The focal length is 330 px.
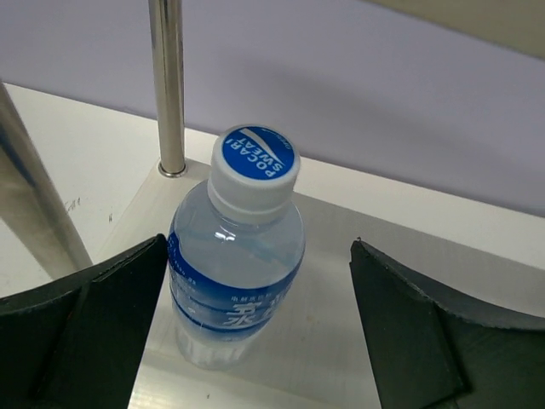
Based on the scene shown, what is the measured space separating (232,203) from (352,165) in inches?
16.53

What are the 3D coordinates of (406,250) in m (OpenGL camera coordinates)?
(0.146, -0.047, -0.357)

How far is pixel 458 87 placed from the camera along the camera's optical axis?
1.260 ft

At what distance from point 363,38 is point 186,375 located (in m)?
0.365

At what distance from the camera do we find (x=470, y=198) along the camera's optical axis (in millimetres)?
529

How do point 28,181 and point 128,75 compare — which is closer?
point 28,181

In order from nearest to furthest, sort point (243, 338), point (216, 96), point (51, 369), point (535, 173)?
point (51, 369) < point (243, 338) < point (216, 96) < point (535, 173)

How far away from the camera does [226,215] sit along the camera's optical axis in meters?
0.120

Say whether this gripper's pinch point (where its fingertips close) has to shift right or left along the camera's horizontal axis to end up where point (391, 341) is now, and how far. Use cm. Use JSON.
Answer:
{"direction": "right", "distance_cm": 4.2}

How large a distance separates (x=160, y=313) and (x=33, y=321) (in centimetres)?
21.9

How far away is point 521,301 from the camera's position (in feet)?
1.137

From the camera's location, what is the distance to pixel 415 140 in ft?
1.486

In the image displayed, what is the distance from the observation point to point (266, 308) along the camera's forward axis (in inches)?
5.96

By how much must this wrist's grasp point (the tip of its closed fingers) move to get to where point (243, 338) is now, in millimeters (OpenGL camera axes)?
(-9, -54, -31)

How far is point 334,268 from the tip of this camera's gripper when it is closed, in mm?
195

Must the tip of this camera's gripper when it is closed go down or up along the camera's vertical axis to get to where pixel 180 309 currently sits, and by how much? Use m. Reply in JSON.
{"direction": "down", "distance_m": 0.035}

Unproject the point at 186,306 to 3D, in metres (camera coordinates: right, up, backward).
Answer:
(-0.040, -0.047, -0.156)

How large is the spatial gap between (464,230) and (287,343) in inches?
13.77

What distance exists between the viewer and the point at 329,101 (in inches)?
16.63

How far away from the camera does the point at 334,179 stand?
49.1cm

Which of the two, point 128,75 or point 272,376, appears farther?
point 128,75

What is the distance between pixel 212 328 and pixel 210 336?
16 millimetres

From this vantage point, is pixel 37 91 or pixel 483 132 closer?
pixel 483 132

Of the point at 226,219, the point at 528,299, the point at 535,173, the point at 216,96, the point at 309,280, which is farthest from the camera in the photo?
the point at 535,173

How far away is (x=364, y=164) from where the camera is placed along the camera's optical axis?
501 mm

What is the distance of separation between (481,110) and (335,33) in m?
0.207

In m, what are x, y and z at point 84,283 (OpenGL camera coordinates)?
(-0.051, -0.021, -0.090)
